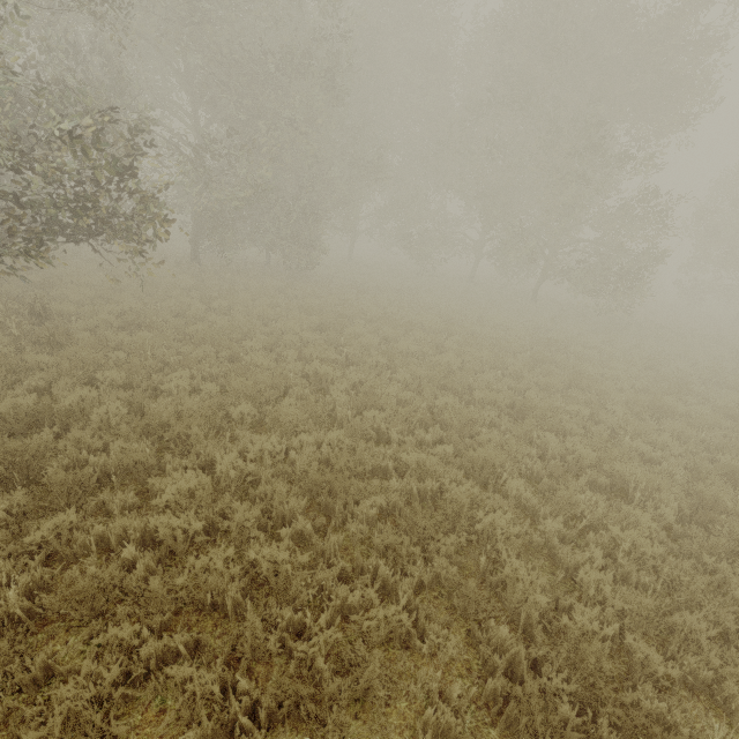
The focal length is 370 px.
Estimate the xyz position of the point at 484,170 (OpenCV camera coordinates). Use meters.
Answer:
(6.38, -11.07, 20.53)

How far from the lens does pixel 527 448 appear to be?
276 inches

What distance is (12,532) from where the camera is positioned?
4320 mm

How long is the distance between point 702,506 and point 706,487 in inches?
13.6

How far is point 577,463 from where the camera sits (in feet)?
22.4

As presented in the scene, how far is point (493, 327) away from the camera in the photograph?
15625 mm

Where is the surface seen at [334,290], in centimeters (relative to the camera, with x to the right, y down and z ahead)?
(-171, -384, 1794)

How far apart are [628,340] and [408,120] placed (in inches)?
686

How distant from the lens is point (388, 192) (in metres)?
31.5

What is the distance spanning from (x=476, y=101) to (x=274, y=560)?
73.2 ft

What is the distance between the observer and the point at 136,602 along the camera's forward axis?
3799 millimetres

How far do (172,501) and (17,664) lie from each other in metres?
1.78

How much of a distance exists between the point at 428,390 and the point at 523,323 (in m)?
10.7

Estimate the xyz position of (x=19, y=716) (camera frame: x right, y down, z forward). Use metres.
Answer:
(-2.74, 2.71, 2.89)

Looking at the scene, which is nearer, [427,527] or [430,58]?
[427,527]

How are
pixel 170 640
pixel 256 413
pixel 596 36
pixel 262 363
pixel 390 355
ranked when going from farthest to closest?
pixel 596 36 > pixel 390 355 > pixel 262 363 > pixel 256 413 > pixel 170 640

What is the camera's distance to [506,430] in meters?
7.91

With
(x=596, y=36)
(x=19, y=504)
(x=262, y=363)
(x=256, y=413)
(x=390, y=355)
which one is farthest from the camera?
(x=596, y=36)

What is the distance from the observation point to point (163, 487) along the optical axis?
477 cm

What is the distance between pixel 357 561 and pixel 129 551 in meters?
2.50

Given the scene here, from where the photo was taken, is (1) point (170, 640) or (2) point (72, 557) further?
(2) point (72, 557)

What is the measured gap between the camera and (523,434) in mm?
7531

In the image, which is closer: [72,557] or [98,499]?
[72,557]
